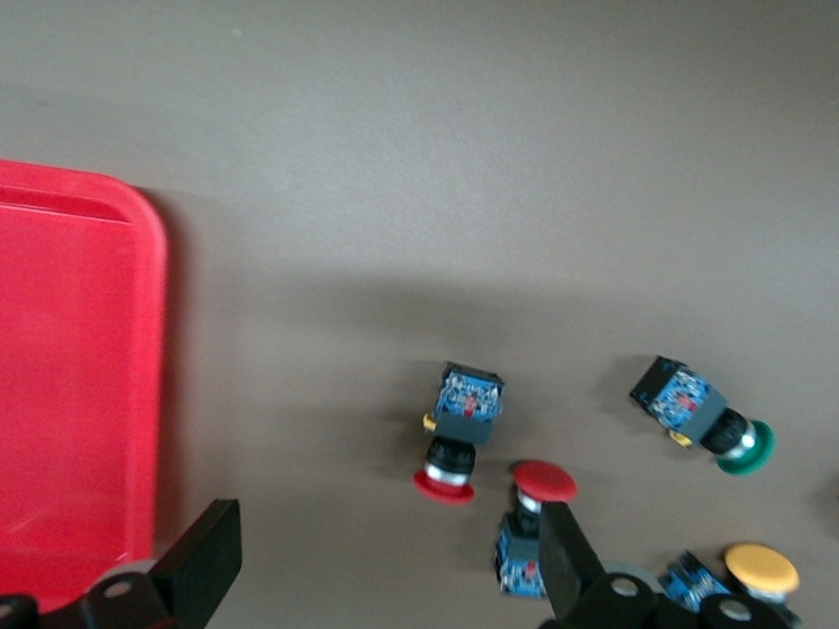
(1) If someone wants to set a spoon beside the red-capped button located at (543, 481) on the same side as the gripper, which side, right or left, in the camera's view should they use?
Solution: Left
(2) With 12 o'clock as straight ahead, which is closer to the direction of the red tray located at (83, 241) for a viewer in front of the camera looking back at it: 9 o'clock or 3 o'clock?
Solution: 3 o'clock
